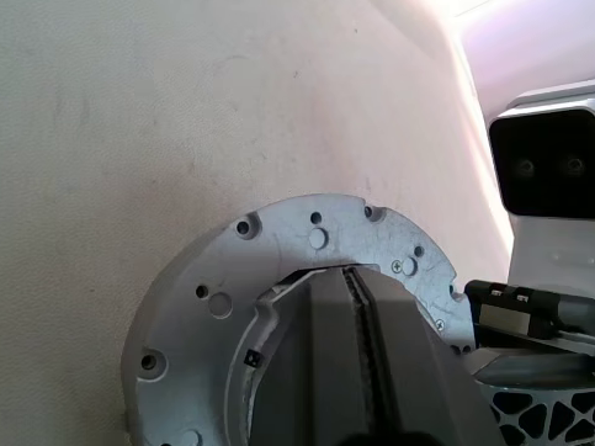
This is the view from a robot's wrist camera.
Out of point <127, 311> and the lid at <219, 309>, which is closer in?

lid at <219, 309>

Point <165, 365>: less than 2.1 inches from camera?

nope

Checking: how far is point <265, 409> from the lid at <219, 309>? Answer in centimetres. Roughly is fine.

4

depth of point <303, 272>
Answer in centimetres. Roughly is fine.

11

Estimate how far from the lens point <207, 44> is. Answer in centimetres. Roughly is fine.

17

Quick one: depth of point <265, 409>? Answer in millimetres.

63

